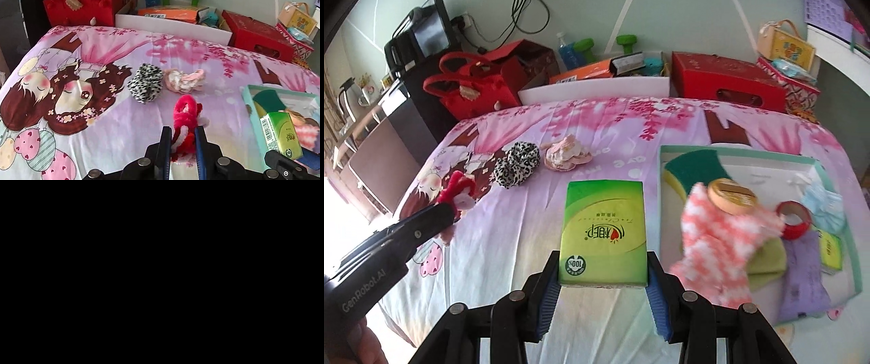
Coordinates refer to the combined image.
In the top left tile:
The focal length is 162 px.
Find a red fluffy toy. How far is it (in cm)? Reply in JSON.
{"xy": [185, 117], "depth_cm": 12.6}
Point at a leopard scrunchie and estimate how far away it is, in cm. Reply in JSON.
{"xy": [145, 82], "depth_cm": 25.7}
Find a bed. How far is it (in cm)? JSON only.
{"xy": [119, 146], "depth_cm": 21.8}
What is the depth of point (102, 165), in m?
0.192
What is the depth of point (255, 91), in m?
0.337
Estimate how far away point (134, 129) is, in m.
0.244
